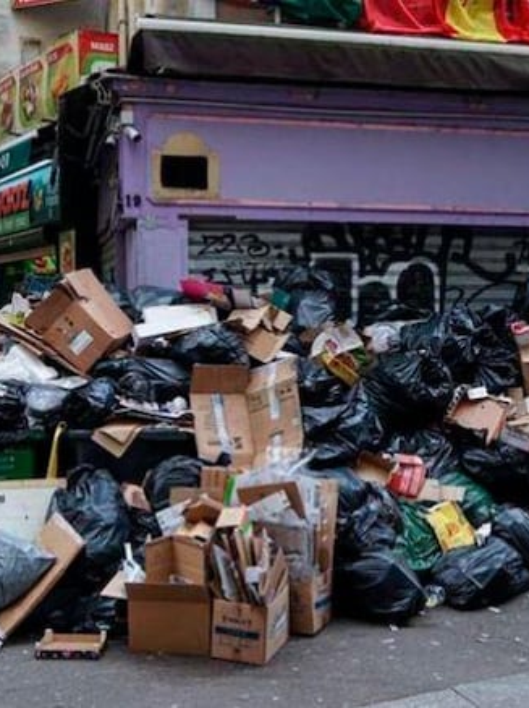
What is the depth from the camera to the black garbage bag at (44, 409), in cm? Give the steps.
Opposite edges: (25, 394), (69, 394)
Actual size across the view: about 25.5 cm
Apparent size = 69 - 25 = 44 px
Focal length: about 860 px
Depth = focal length * actual size / apparent size = 860 * 25.5 / 44 = 498.4 cm
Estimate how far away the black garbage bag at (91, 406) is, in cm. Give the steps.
Opposite edges: (64, 404), (119, 404)
Actual size across the view: about 31.5 cm
Apparent size = 119 - 64 = 55 px
Depth = focal length * actual size / apparent size = 860 * 31.5 / 55 = 492.5 cm
